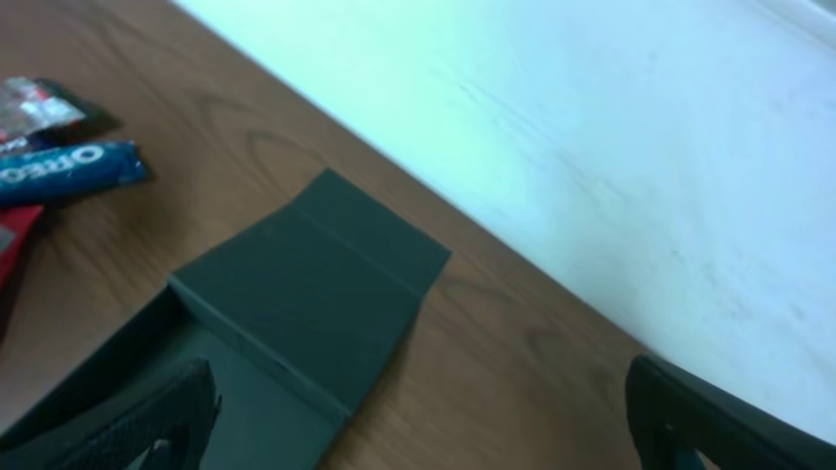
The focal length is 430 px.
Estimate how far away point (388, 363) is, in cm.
46.4
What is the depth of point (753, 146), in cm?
36.2
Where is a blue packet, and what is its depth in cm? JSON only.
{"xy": [45, 175], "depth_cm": 41.4}
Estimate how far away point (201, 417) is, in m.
0.09
